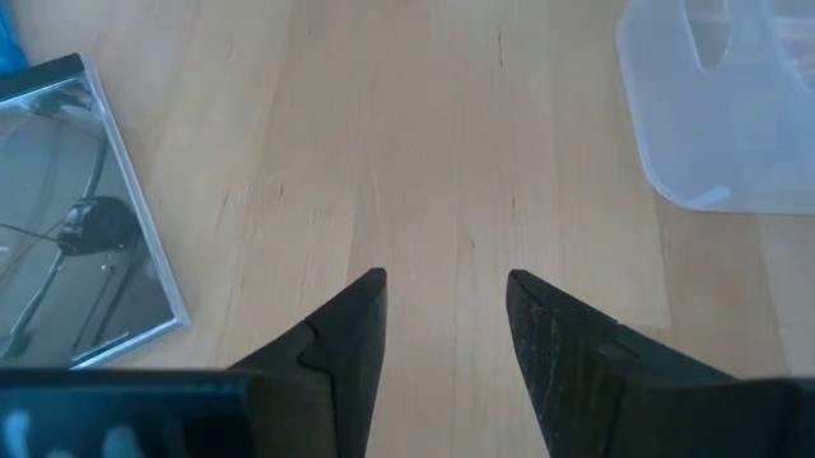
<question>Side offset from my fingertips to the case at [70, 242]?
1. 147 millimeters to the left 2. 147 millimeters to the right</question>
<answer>1. 147 millimeters to the left</answer>
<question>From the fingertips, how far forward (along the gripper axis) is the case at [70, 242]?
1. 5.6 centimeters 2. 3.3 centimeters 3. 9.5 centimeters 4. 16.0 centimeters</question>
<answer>1. 5.6 centimeters</answer>
